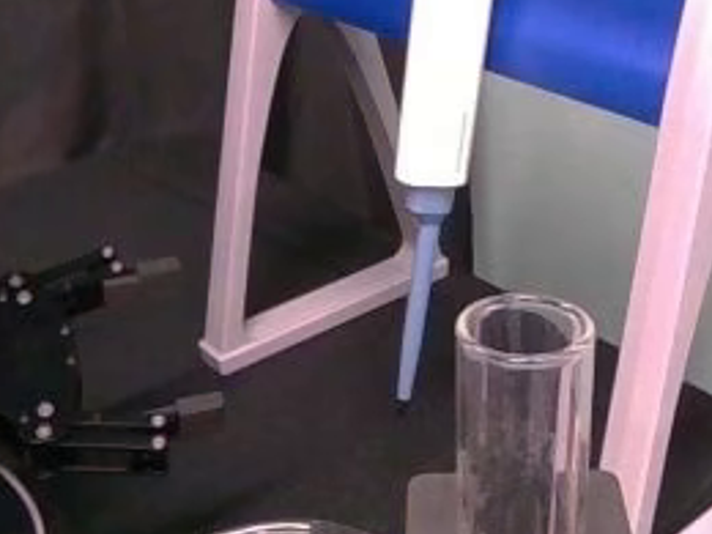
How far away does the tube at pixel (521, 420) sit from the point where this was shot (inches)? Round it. 5 inches
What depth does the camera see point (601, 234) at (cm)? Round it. 103 centimeters
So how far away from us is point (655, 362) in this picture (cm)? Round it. 38 centimeters
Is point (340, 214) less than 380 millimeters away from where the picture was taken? no
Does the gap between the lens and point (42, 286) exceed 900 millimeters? no
